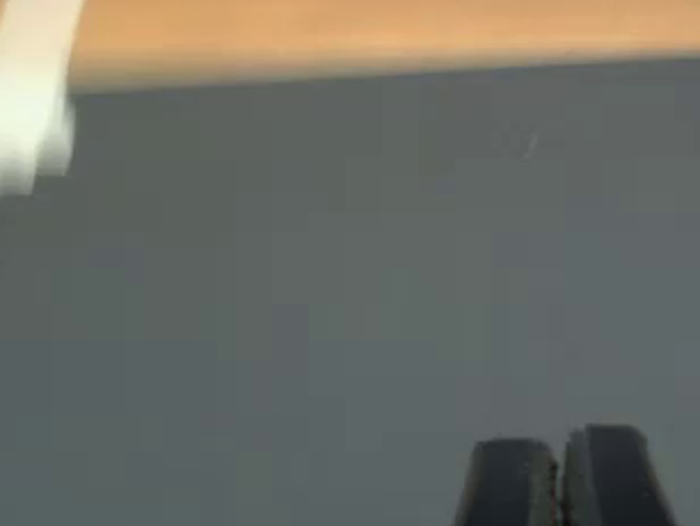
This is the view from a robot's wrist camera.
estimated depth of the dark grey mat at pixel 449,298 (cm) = 43
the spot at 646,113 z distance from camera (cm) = 44
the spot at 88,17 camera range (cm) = 50
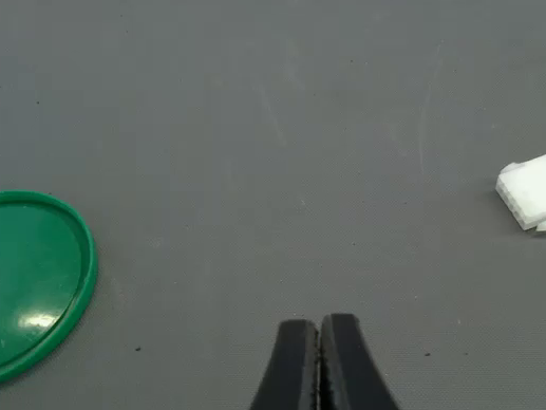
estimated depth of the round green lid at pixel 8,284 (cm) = 26
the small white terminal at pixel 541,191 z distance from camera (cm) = 25
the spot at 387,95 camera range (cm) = 30
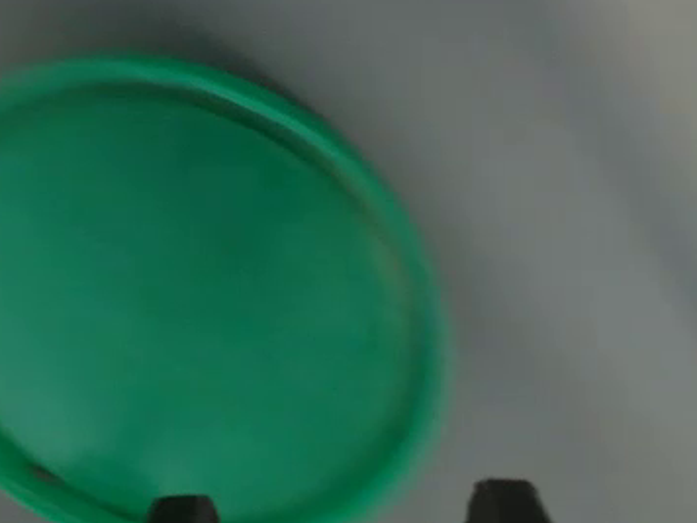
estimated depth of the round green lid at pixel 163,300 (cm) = 19
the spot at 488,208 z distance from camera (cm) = 18
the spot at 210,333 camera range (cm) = 19
